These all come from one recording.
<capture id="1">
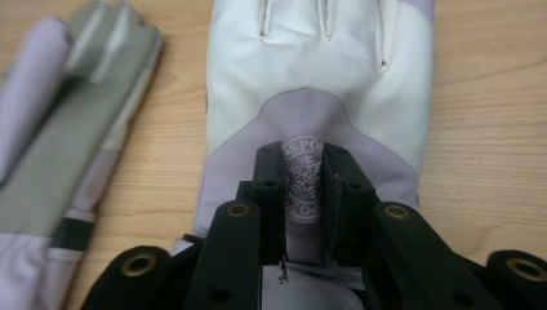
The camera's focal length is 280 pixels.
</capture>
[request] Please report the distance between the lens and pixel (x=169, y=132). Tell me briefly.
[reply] The image puts pixel (x=169, y=132) at a depth of 18.3 cm.
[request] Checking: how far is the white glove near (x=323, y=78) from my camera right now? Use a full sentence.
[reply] The white glove near (x=323, y=78) is at a depth of 9.7 cm.
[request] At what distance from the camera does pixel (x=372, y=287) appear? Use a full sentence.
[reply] Seen from the camera, pixel (x=372, y=287) lies at a depth of 6.6 cm.
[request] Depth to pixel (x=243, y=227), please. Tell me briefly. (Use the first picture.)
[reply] The range from the camera to pixel (x=243, y=227) is 6.3 cm.
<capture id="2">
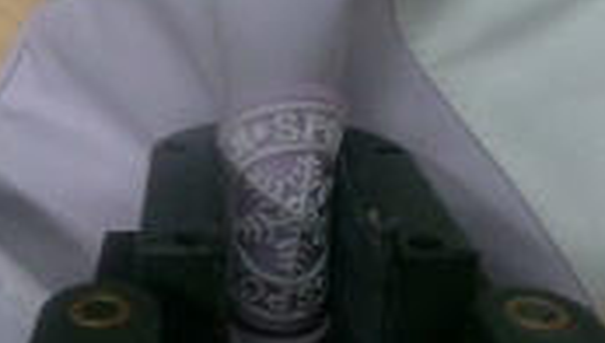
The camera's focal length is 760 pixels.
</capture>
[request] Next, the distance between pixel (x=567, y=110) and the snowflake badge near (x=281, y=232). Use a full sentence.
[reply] Between pixel (x=567, y=110) and the snowflake badge near (x=281, y=232), the distance is 4.5 cm.
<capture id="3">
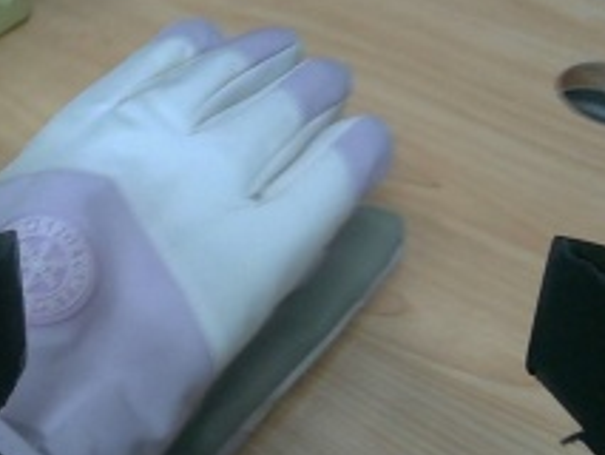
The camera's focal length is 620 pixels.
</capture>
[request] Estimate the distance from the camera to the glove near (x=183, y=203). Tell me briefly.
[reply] The glove near (x=183, y=203) is at a depth of 17.0 cm.
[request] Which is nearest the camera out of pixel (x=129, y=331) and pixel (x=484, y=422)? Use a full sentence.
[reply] Comparing how far pixel (x=129, y=331) and pixel (x=484, y=422) are from the camera, the nearer is pixel (x=129, y=331).
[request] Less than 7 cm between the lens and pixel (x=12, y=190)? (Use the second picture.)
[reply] No.
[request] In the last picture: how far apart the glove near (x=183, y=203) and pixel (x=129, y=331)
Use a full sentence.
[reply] A string stretched from the glove near (x=183, y=203) to pixel (x=129, y=331) would measure 4.0 cm.
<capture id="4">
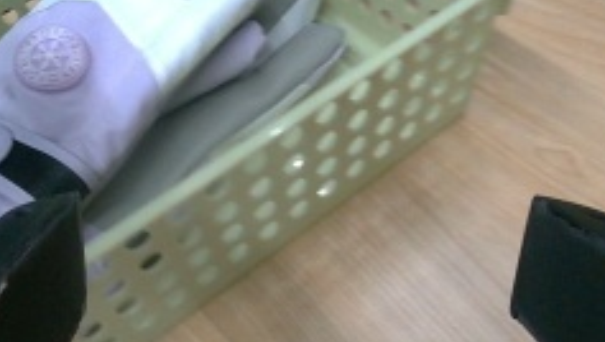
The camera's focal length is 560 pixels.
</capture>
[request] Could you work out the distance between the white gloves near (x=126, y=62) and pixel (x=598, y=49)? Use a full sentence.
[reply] The segment joining the white gloves near (x=126, y=62) and pixel (x=598, y=49) has a length of 22.9 cm.
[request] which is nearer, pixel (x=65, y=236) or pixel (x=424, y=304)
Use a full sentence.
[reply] Looking at pixel (x=65, y=236) and pixel (x=424, y=304), the camera sits closer to pixel (x=65, y=236).
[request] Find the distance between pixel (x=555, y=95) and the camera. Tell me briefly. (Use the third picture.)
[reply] The depth of pixel (x=555, y=95) is 31.8 cm.
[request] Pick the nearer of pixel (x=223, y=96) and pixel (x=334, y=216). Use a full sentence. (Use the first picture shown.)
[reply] Of pixel (x=334, y=216) and pixel (x=223, y=96), the one nearer the lens is pixel (x=334, y=216).
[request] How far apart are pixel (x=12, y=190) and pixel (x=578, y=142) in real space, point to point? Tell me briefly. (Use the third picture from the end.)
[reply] As the crow flies, pixel (x=12, y=190) to pixel (x=578, y=142) is 10.8 cm.
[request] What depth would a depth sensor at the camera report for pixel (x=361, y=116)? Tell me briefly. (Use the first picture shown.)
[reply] The camera is separated from pixel (x=361, y=116) by 10.3 cm.
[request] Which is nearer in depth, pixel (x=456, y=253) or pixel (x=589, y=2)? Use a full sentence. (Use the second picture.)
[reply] Of pixel (x=456, y=253) and pixel (x=589, y=2), the lower depth value goes to pixel (x=456, y=253).
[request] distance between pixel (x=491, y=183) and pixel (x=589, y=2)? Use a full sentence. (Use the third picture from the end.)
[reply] In the real scene, pixel (x=491, y=183) and pixel (x=589, y=2) are separated by 2.7 cm, point to point.
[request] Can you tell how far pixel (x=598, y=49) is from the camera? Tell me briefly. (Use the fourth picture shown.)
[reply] The camera sees pixel (x=598, y=49) at a depth of 29.3 cm.
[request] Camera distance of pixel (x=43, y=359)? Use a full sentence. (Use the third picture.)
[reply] As far as I can tell, pixel (x=43, y=359) is 14.2 cm from the camera.
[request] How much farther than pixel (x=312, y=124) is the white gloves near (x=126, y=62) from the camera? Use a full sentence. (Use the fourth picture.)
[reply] From the camera, the white gloves near (x=126, y=62) are more distant than pixel (x=312, y=124) by 3.3 cm.
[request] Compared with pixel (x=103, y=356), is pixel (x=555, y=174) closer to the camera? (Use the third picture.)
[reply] No.
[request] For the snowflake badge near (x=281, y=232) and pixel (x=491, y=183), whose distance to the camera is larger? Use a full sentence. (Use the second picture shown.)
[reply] Between the snowflake badge near (x=281, y=232) and pixel (x=491, y=183), the greater distance from the camera belongs to pixel (x=491, y=183).
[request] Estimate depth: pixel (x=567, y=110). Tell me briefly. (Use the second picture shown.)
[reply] Pixel (x=567, y=110) is at a depth of 11.0 cm.
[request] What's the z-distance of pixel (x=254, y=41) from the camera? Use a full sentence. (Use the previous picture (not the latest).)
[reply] Seen from the camera, pixel (x=254, y=41) lies at a depth of 22.3 cm.
